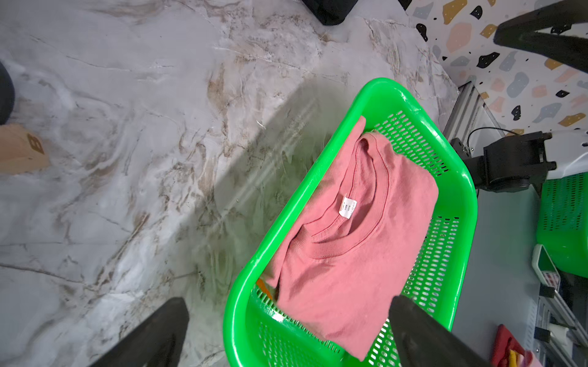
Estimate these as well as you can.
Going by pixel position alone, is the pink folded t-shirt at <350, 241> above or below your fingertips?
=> Above
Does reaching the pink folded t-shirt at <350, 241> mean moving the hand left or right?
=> Right
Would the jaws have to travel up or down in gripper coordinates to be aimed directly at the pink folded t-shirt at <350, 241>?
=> Down
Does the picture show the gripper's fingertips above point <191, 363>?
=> Yes
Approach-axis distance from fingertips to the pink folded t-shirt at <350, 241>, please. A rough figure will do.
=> 14 cm
